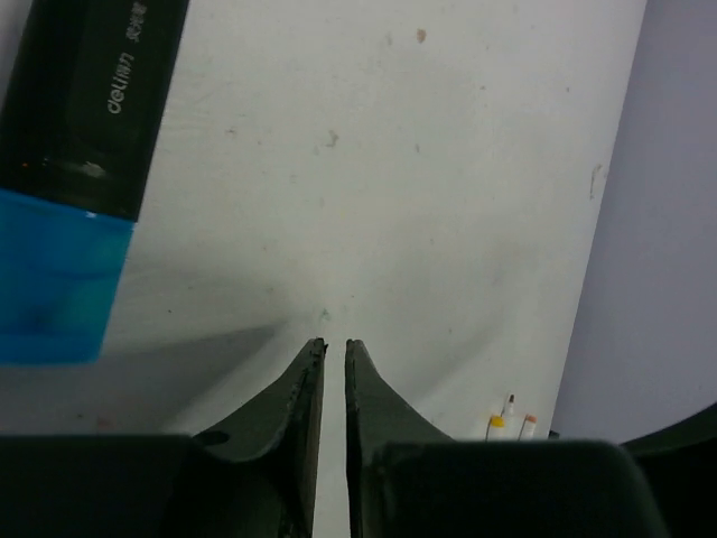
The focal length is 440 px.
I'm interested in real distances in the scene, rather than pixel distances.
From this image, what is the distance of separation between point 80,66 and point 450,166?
182mm

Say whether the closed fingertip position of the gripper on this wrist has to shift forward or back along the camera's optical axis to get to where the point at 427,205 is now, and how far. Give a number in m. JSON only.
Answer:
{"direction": "forward", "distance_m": 0.074}

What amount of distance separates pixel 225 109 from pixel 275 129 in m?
0.019

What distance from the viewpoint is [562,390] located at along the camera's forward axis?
0.739 metres

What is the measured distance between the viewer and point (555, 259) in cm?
47.1

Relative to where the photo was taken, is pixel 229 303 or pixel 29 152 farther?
pixel 229 303

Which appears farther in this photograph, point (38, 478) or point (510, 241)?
point (510, 241)

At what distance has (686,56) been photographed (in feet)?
1.900

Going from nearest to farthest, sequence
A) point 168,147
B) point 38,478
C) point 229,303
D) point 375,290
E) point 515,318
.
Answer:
point 38,478 → point 168,147 → point 229,303 → point 375,290 → point 515,318

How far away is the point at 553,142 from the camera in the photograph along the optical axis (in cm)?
37.3

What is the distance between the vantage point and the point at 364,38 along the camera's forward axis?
0.158 m

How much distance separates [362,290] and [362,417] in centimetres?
11.2

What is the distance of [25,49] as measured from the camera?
79 millimetres

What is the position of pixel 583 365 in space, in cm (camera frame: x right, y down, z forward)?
(36.0, 15.4, 71.8)

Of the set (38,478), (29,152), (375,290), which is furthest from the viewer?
(375,290)

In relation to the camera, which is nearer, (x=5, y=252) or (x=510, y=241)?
(x=5, y=252)

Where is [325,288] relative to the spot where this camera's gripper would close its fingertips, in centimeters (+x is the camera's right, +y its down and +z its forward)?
(-0.8, -1.8, 2.4)

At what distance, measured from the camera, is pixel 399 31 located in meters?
0.173

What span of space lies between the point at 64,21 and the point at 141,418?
9.7 cm

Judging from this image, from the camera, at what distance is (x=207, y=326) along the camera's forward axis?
0.132 metres

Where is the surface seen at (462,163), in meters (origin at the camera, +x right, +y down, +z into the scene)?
(0.054, -0.061, 0.243)

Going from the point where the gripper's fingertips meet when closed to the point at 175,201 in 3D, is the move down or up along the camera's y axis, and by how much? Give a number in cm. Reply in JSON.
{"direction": "up", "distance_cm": 4.3}

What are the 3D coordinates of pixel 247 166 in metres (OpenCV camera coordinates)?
(-0.035, -0.032, 0.130)

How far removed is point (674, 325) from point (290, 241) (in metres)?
0.684

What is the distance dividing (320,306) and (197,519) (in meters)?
0.141

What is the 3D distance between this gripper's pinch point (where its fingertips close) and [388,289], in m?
0.067

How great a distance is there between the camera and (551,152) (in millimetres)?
373
